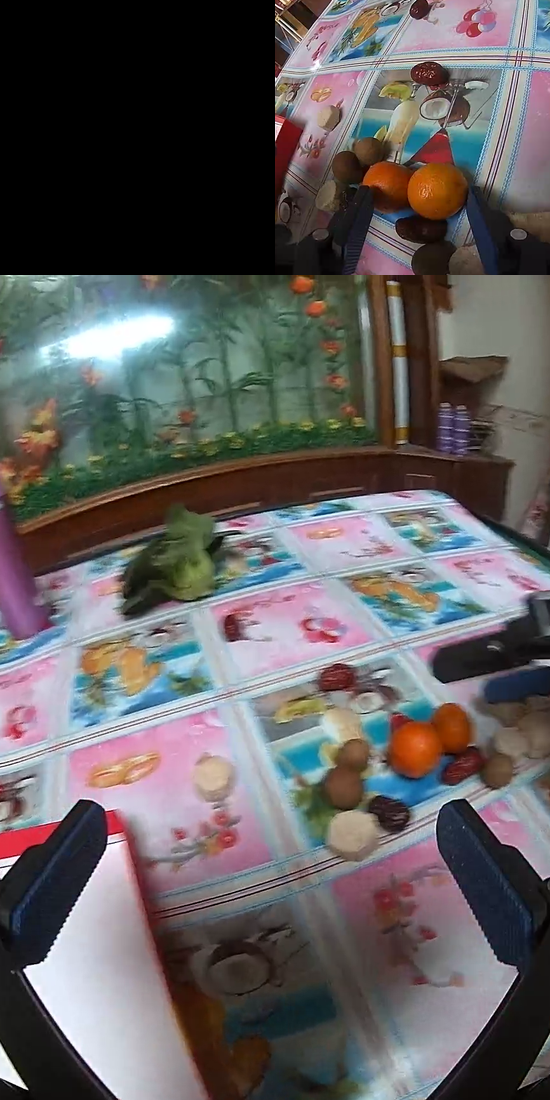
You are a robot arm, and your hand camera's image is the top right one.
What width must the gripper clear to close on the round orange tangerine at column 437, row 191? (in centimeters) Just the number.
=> 3.2
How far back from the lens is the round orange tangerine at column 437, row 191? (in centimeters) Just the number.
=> 10.8
